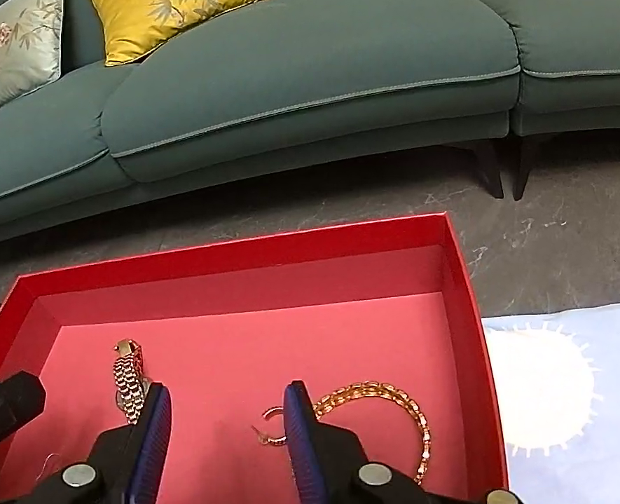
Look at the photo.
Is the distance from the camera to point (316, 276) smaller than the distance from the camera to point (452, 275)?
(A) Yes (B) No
B
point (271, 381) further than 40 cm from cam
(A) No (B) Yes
A
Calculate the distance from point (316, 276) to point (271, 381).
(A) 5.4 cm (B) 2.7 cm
A
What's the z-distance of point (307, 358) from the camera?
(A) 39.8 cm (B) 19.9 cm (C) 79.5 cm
B
